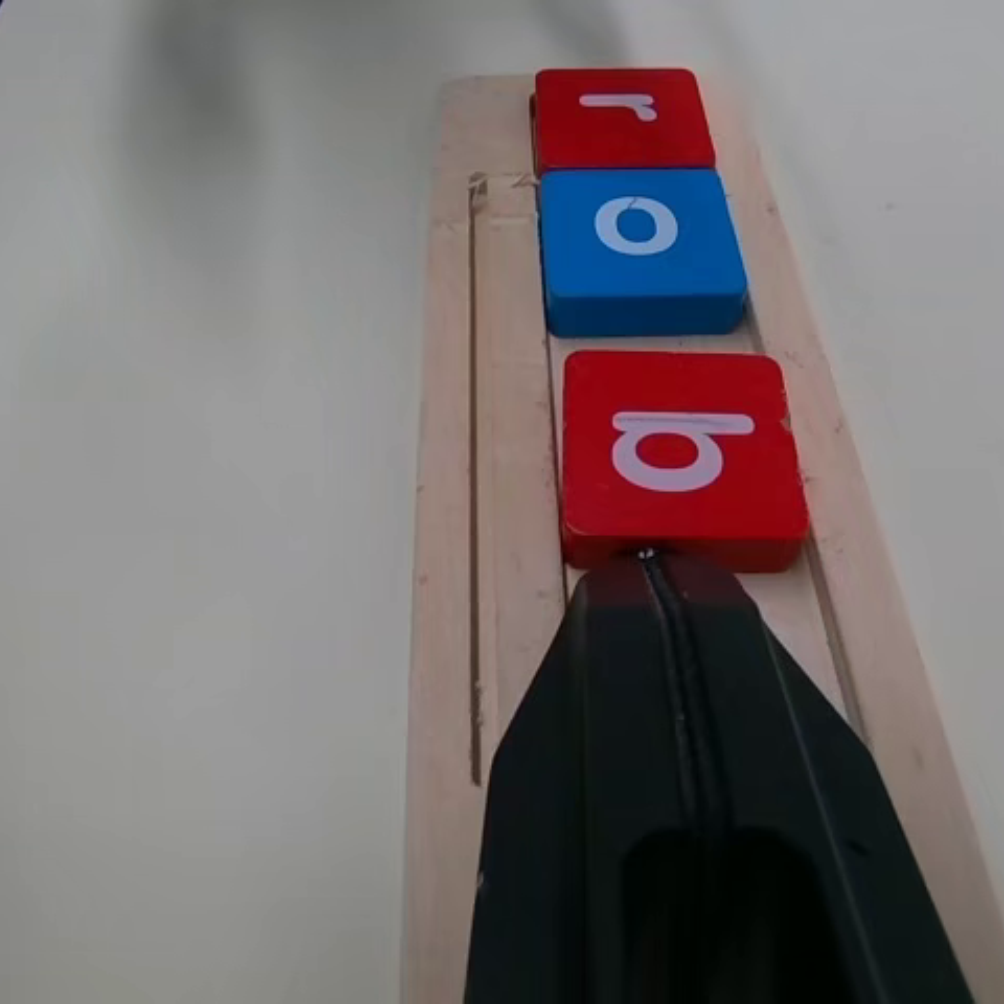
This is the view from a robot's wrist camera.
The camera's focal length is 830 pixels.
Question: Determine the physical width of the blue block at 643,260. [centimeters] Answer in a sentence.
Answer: The physical width of the blue block at 643,260 comes out to 3.2 cm.

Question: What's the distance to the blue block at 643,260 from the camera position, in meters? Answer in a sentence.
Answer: The depth of the blue block at 643,260 is 0.133 m.

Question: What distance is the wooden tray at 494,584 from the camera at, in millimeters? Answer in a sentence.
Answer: The distance between the lens and the wooden tray at 494,584 is 107 mm.

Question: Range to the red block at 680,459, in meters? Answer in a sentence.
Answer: Seen from the camera, the red block at 680,459 lies at a depth of 0.112 m.

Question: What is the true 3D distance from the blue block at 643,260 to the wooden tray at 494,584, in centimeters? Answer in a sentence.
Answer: The actual distance between the blue block at 643,260 and the wooden tray at 494,584 is close to 6.0 cm.

